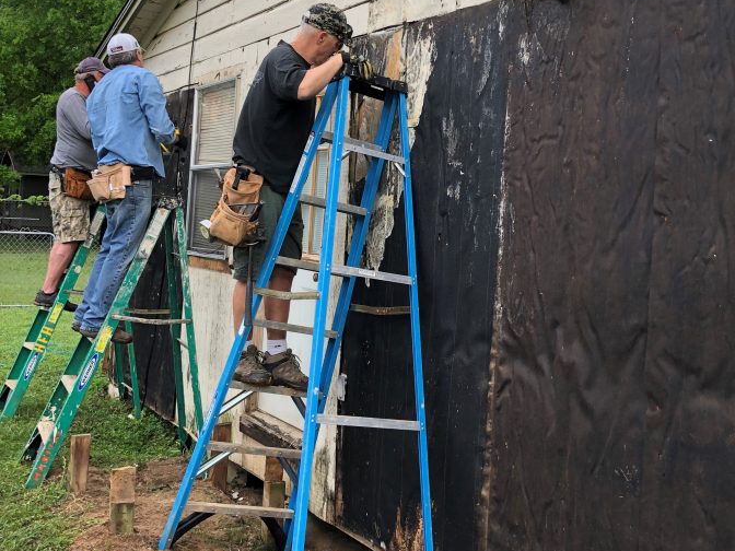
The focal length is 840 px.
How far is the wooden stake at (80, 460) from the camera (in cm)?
457.4
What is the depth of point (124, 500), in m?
4.004
